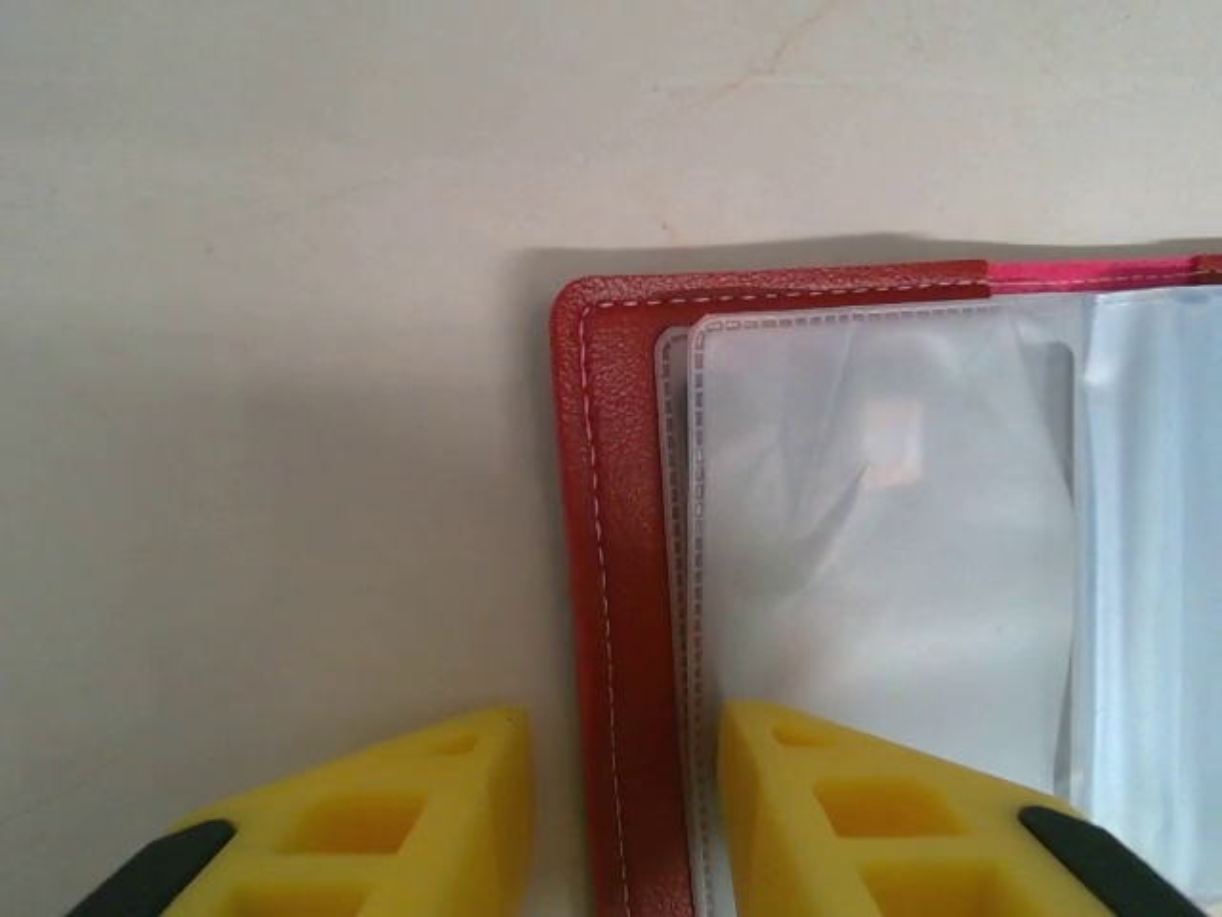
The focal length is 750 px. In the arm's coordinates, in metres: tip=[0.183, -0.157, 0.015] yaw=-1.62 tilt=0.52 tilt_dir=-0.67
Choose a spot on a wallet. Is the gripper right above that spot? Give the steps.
Wallet: pixel (621, 574)
Spot straight below the gripper: (624, 736)
Gap right in the picture ≈ -0.001 m
Gap up in the picture ≈ 0.020 m
Picture right, in the arm's axes = (cos(yaw), sin(yaw)) = (cos(-1.62), sin(-1.62)) = (-0.049, -0.999)
Picture up, in the arm's axes = (-sin(yaw), cos(yaw)) = (0.999, -0.049)
Move = gap right × picture right + gap up × picture up = -0.001 × (-0.049, -0.999) + 0.020 × (0.999, -0.049) = (0.020, 0.000) m
New position = tip + move = (0.183, -0.157) + (0.020, 0.000) = (0.203, -0.157) m
Distance to move = √(0.020² + 0.000²) = 0.02000 m
Lined up (within 0.02 m)? 0.02000 ≥ 0.02, so no
